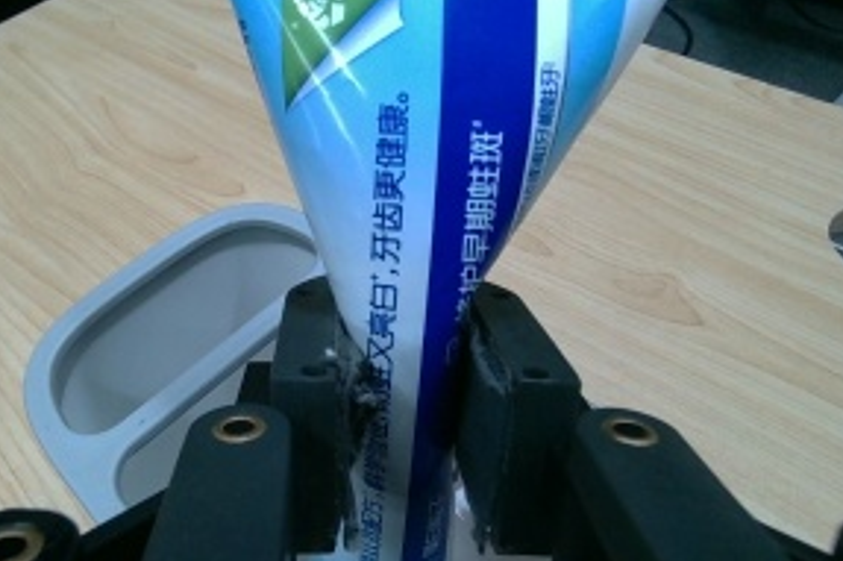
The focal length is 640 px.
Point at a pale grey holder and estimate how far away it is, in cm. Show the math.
Location: (168, 321)
Edges: (57, 467), (273, 203)
Size in pixels = √((273 − 57)² + (467 − 203)²) = 341 px
Actual size ≈ 7.5 cm
Distance from the camera = focal length × actual size ÷ size in pixels = 640 × 7.5 ÷ 341 = 14.1 cm
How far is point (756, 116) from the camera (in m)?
0.33
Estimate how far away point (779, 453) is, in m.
0.22
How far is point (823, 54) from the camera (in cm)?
137.1
